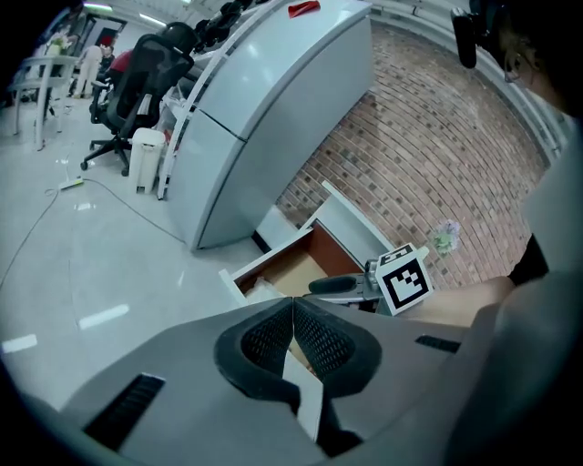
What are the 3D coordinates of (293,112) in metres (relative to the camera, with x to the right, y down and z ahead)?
(0.003, -0.506, 0.480)

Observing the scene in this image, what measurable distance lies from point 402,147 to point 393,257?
934 mm

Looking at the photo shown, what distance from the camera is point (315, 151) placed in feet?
3.000

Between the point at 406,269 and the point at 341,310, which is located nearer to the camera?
the point at 341,310

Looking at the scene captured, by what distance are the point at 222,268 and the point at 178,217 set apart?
44.1 centimetres

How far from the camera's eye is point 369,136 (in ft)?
2.423

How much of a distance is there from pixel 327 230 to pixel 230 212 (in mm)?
577

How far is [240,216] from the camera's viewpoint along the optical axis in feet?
2.726

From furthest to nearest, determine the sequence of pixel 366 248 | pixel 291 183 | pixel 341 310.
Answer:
pixel 291 183
pixel 366 248
pixel 341 310

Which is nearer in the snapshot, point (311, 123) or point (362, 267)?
point (362, 267)

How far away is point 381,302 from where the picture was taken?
0.149 m

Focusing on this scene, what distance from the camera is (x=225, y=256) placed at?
0.896 m

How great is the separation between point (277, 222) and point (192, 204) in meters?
0.627

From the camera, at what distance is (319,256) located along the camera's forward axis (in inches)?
18.16

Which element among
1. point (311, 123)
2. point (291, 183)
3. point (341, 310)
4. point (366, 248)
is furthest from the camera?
point (291, 183)

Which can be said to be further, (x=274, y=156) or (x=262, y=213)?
(x=262, y=213)

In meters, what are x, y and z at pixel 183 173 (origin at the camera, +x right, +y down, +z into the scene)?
(-0.622, -0.327, 0.628)

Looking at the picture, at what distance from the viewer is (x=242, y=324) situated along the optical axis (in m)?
0.062

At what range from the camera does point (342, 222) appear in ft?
1.176

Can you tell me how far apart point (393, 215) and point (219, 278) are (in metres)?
1.156

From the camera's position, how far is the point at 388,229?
78.0 cm

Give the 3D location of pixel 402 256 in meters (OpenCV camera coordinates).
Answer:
(0.138, 0.032, 0.146)

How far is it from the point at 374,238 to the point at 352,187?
2.073 ft
